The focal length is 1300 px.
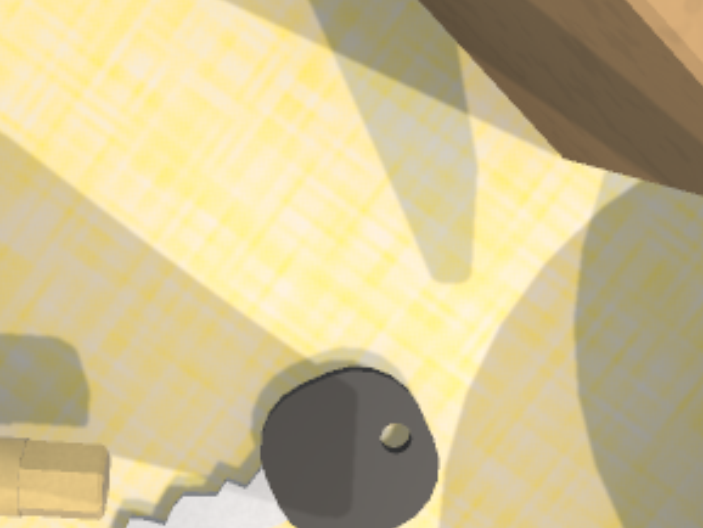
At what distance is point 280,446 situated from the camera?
168 mm

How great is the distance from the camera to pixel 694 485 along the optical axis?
6.90 inches

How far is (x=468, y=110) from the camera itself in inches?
6.56

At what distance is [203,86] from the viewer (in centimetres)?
16.4

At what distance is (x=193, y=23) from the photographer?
163 millimetres

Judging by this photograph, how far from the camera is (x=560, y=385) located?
0.565 feet

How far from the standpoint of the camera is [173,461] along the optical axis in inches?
6.72

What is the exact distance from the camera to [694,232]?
0.17m

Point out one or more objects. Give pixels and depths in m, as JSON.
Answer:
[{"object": "key", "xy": [307, 475], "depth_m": 0.169}]
